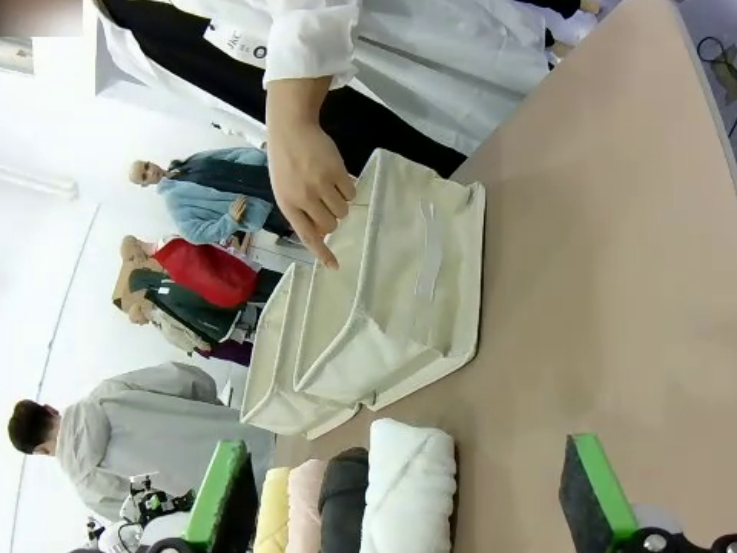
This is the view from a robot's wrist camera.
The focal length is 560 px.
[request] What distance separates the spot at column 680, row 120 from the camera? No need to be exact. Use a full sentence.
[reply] The depth of the spot at column 680, row 120 is 36cm.
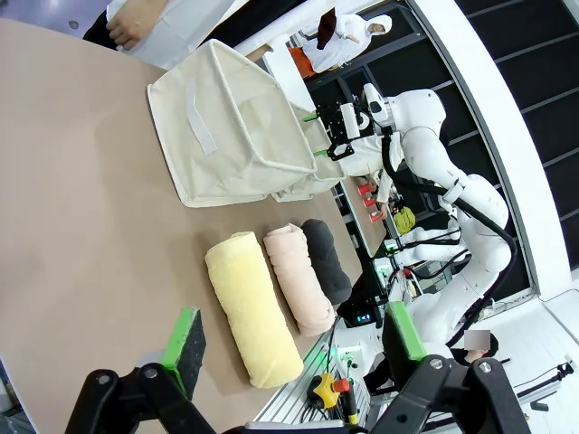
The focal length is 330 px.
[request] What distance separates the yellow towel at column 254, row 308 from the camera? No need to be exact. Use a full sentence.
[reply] The depth of the yellow towel at column 254, row 308 is 42cm.
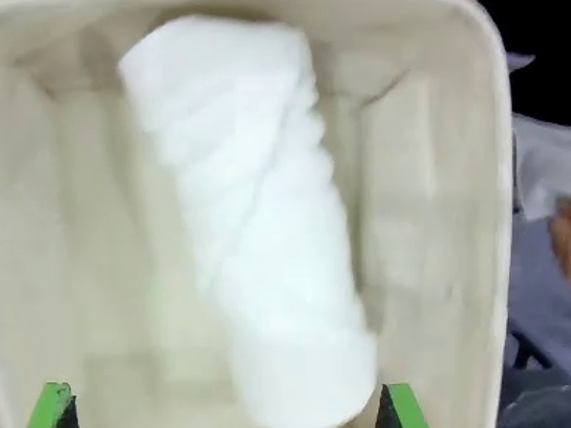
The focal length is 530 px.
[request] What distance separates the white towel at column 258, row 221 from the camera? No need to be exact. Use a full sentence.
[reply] The depth of the white towel at column 258, row 221 is 23cm.
